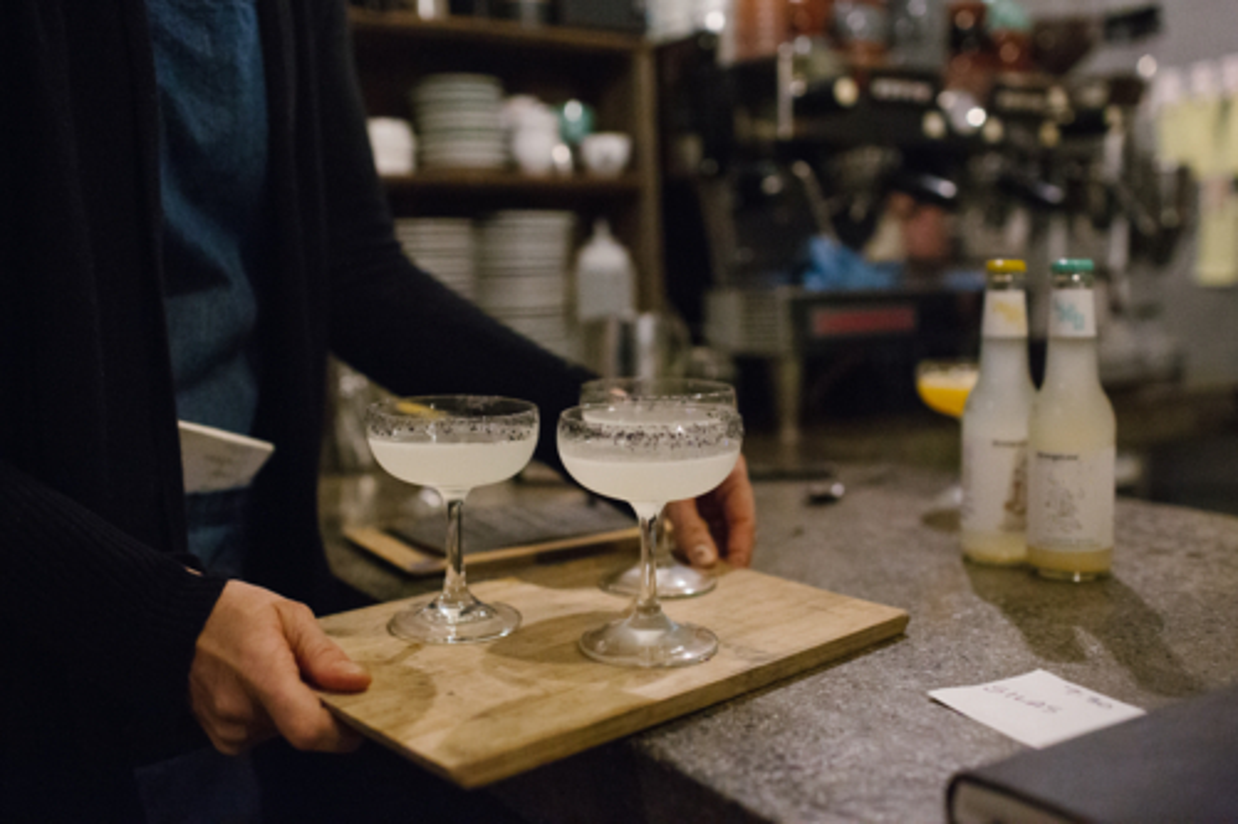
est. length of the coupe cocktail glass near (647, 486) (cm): 15.3
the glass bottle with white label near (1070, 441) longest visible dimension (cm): 21.4
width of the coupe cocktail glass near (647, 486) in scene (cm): 8.8
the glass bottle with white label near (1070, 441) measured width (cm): 5.8
